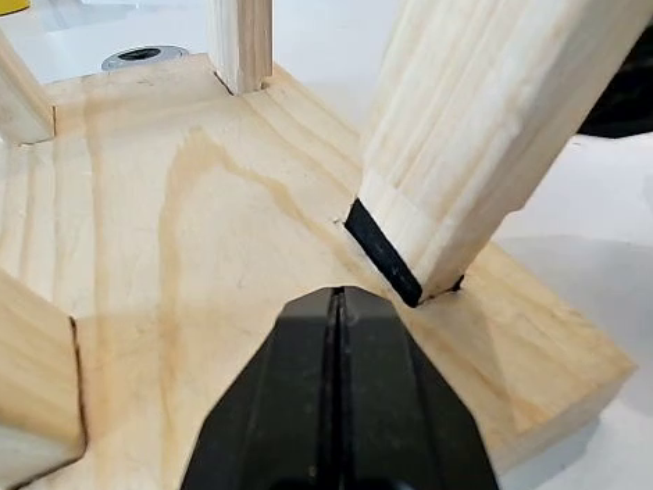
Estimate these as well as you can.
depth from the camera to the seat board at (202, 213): 13 centimeters
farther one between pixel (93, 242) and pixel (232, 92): Pixel (232, 92)
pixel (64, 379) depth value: 8 centimeters
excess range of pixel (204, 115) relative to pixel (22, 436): 11 centimeters
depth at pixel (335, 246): 12 centimeters
